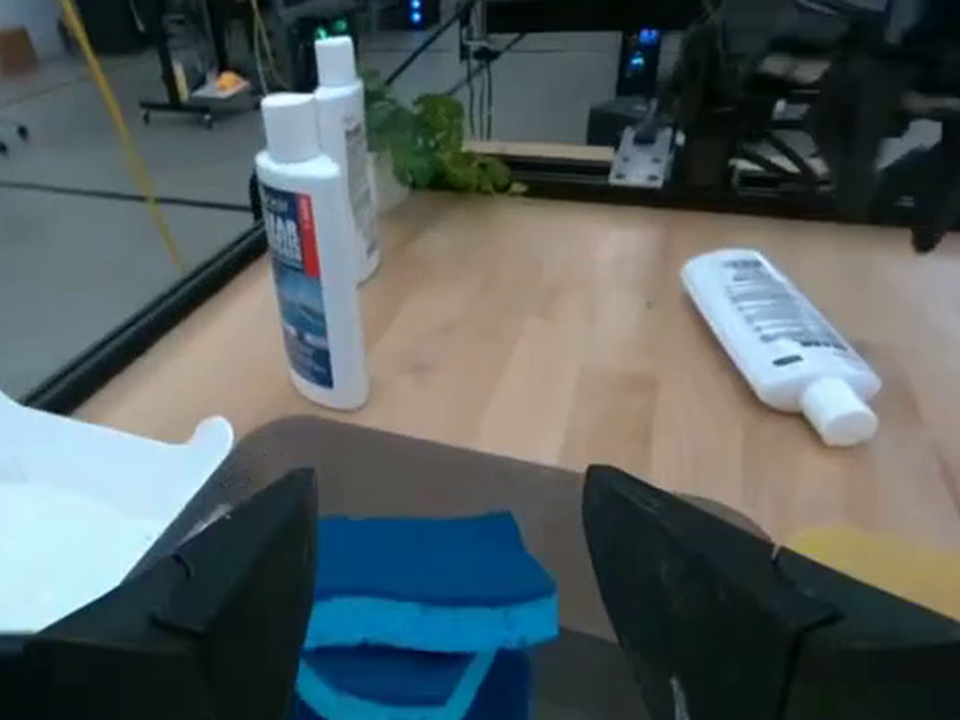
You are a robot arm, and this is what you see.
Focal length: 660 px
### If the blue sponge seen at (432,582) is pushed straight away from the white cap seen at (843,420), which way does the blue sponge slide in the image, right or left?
left

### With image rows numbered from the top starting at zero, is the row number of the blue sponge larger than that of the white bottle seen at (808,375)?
yes

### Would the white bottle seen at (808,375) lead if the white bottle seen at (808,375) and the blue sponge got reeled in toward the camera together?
no

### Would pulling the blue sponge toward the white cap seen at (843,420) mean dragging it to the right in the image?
yes

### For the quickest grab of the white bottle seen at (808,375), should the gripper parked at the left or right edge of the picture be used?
right

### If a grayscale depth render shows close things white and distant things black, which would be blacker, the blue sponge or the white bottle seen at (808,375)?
the white bottle

